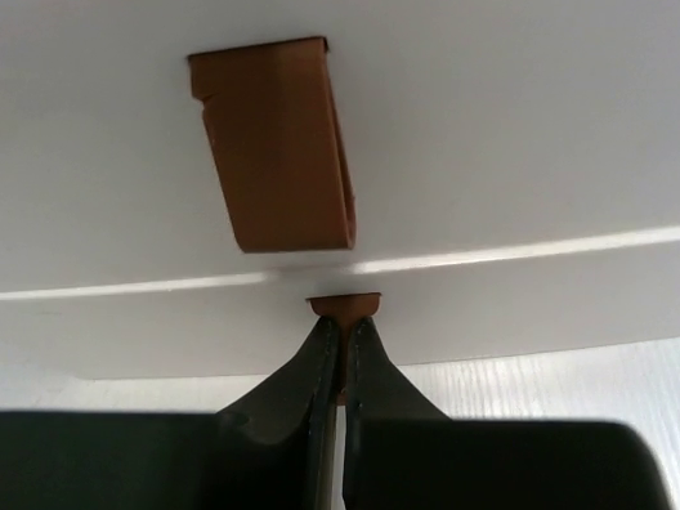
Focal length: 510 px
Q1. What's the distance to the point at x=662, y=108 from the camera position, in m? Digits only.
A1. 0.086

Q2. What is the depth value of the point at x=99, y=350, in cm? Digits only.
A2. 17.6

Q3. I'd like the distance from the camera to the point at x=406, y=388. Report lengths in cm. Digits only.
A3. 8.9

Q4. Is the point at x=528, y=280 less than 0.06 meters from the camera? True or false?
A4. false

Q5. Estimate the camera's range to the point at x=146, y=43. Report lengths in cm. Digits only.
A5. 7.7

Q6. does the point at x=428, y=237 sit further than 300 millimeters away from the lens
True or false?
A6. false

